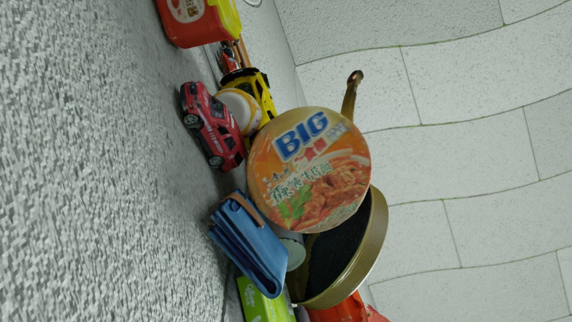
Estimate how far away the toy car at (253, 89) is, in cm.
89.7
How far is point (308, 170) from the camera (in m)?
0.688
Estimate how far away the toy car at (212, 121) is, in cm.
66.5
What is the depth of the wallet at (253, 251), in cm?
63.5
